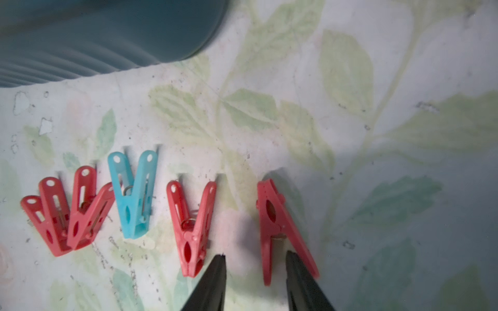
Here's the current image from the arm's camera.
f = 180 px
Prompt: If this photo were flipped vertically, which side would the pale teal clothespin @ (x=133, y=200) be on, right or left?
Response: left

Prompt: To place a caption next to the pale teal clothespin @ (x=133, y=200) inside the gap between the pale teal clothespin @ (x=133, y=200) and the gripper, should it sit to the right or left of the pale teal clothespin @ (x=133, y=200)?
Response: right

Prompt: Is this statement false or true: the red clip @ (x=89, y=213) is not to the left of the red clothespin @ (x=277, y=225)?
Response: false

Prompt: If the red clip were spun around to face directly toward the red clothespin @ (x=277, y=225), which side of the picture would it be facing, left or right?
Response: right

